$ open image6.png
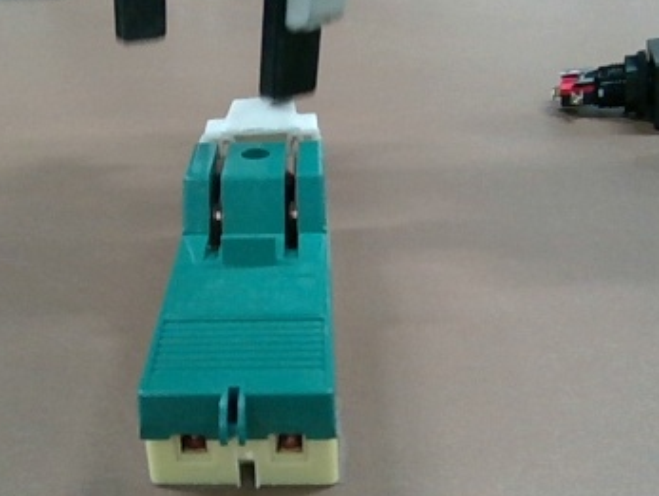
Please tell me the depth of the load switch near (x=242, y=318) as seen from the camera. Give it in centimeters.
It's about 17.9cm away.
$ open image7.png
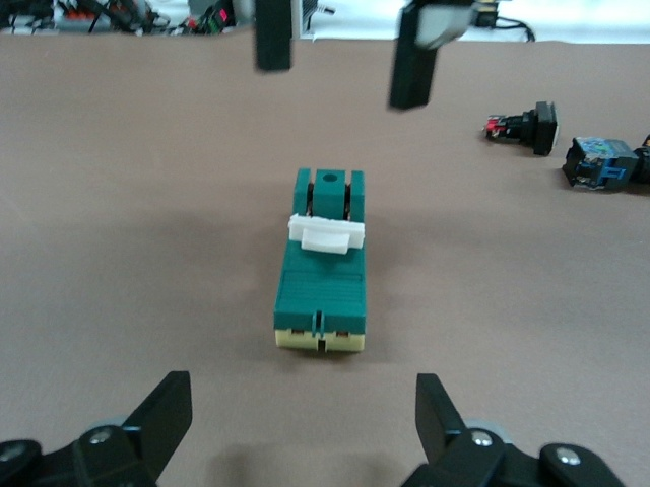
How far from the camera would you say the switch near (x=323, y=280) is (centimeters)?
Roughly 19.6cm.
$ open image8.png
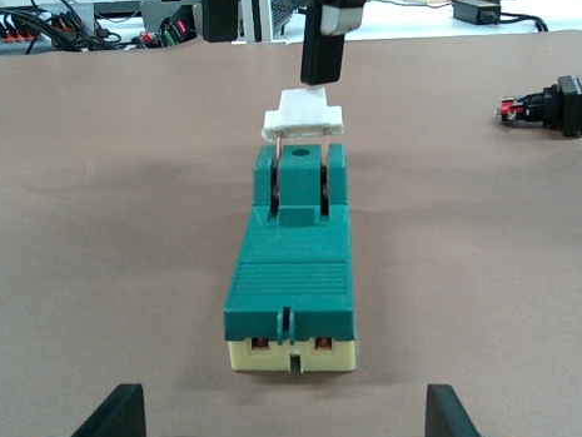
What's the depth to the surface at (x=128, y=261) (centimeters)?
24.4cm, roughly.
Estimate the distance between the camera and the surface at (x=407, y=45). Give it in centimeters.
66.6cm or so.
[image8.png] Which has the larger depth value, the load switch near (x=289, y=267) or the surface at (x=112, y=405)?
I'd go with the load switch near (x=289, y=267).
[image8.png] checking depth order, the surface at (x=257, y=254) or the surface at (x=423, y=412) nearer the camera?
The surface at (x=423, y=412), it seems.
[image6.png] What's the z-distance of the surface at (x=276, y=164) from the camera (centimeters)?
Depth: 21.9cm.
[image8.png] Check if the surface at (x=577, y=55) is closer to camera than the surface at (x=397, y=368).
Nope
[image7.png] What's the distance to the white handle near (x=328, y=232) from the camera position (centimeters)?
The camera is 20.0cm from the white handle near (x=328, y=232).
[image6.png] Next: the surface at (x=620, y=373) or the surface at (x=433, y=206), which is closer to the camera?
The surface at (x=620, y=373) is in front.
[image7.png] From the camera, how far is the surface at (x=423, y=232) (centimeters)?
It's about 27.6cm away.
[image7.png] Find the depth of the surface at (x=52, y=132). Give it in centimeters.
Approximately 38.5cm.
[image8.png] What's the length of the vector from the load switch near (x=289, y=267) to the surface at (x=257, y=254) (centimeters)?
About 1.5cm, straight-line.
